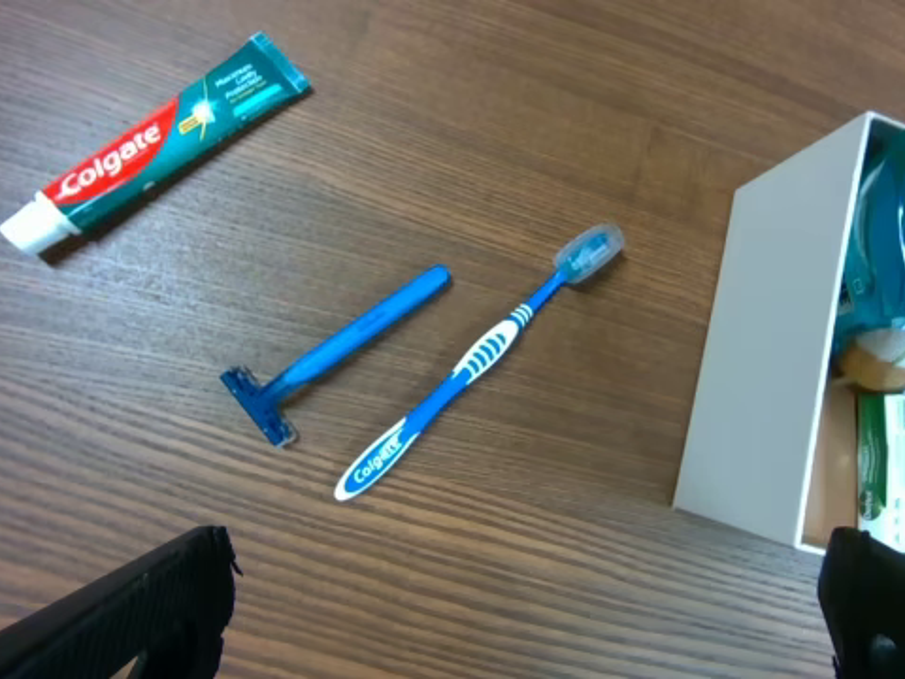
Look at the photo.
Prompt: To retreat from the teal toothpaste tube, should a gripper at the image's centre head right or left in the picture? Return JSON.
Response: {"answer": "right"}

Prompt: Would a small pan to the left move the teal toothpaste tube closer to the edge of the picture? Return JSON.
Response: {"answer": "no"}

